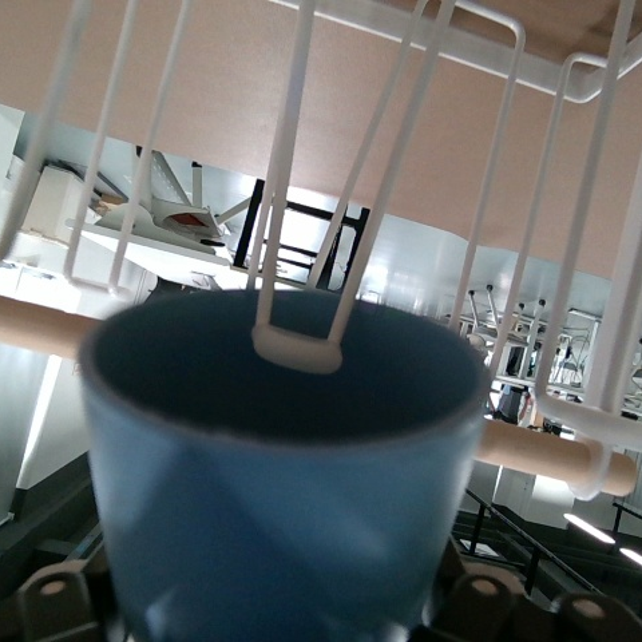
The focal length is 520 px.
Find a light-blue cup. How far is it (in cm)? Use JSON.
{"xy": [278, 502], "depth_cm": 10.9}
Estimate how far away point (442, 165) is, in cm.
37.2
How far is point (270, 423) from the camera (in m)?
0.183
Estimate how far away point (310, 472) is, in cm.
10.7
